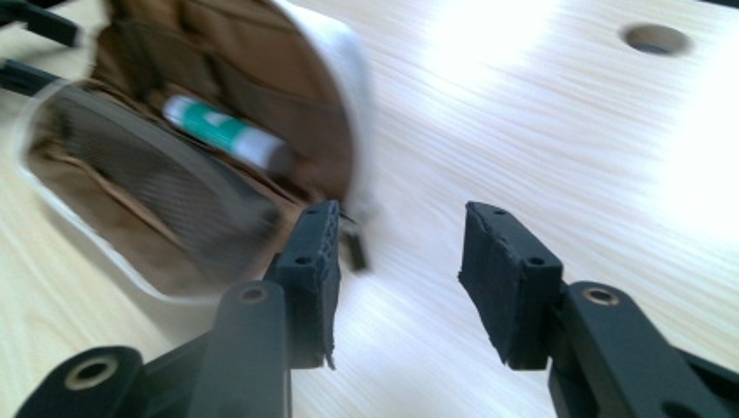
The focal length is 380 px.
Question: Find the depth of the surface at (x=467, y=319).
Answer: 18.5 cm

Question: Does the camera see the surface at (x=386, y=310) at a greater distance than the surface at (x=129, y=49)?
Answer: no

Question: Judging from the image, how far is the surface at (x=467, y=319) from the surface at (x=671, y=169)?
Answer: 16.5 cm

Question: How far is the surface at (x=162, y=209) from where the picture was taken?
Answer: 20.9 cm

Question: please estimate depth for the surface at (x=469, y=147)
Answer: 25.4 cm

